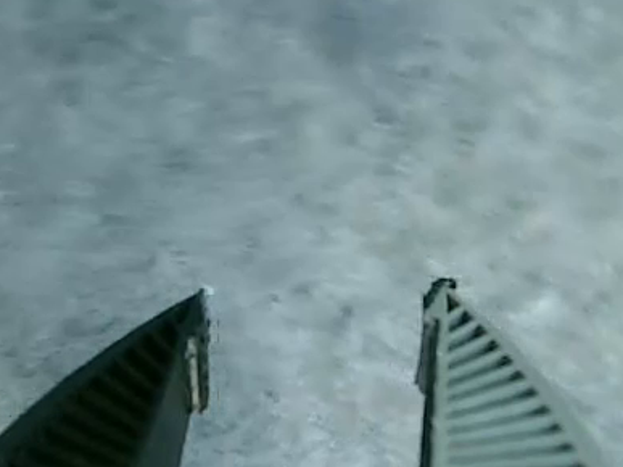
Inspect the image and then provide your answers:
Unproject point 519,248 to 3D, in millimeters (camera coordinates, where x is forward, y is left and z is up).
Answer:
(177, -49, -3)

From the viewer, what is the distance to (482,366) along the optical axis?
0.363 ft

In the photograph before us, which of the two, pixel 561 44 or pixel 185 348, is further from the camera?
pixel 561 44

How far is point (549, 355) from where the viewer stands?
0.610 feet

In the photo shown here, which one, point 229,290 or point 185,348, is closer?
point 185,348

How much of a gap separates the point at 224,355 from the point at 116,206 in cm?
4.5

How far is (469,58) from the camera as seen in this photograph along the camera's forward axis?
16.4 centimetres

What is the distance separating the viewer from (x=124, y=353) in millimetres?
115

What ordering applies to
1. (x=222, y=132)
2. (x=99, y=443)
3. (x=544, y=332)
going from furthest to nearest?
(x=544, y=332)
(x=222, y=132)
(x=99, y=443)

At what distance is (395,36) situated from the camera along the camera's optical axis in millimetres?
161

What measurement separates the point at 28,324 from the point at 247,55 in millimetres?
83

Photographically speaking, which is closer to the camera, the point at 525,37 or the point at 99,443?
the point at 99,443

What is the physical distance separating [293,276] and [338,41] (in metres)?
0.055

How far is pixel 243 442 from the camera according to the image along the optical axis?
0.605 feet

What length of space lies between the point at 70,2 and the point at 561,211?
12.1 cm

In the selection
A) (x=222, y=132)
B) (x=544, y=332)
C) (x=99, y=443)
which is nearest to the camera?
(x=99, y=443)

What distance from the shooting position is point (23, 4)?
152mm

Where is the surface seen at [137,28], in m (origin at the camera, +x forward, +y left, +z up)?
(0.155, 0.038, 0.045)

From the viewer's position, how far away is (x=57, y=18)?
15.3 centimetres

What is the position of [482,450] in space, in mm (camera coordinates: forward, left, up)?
(93, -21, -27)

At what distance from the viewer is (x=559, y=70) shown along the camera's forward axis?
167 mm

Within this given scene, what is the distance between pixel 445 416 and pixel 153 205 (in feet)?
0.301

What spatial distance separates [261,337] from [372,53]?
0.235 ft
